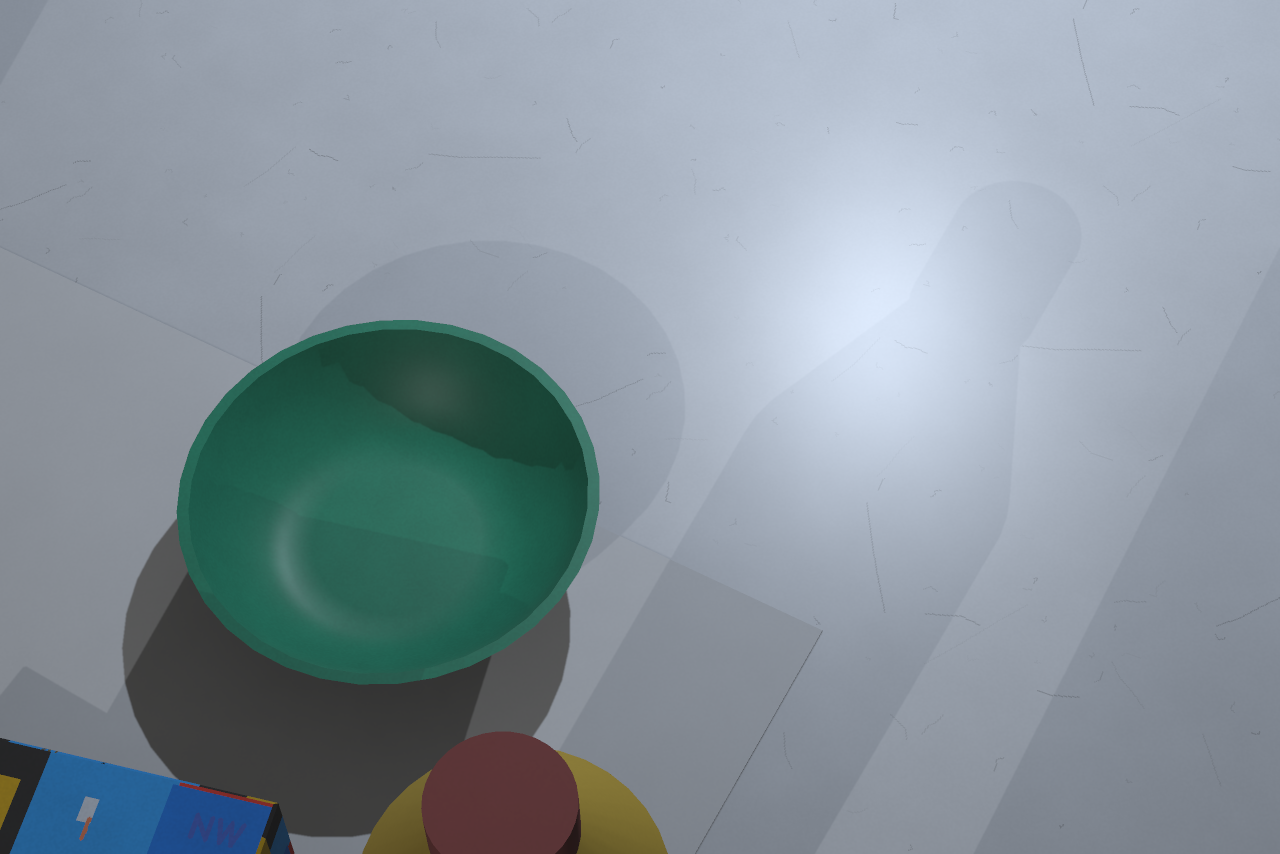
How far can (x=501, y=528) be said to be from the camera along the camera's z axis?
70.4 cm

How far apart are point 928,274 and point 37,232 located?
0.252 metres

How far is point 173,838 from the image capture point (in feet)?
1.940

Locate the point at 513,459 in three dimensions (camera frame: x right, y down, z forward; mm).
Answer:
(-33, 9, 709)

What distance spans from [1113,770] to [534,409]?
0.175 meters

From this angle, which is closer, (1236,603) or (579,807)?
(579,807)

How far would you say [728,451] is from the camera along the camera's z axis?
721 millimetres

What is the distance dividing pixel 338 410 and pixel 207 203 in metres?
0.090

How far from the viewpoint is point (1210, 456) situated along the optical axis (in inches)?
28.22

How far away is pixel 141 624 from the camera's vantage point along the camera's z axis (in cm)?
69.6

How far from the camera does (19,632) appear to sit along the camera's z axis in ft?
2.280

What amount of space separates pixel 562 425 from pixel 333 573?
7.1cm

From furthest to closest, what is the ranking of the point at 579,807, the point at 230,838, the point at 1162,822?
the point at 1162,822, the point at 230,838, the point at 579,807

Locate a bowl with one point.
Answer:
(388, 502)

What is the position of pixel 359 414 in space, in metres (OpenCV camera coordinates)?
(-0.075, -0.003, 0.717)

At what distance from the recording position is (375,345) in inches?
28.03

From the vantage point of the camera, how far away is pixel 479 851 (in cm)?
50.6

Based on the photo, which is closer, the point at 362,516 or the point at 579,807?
the point at 579,807
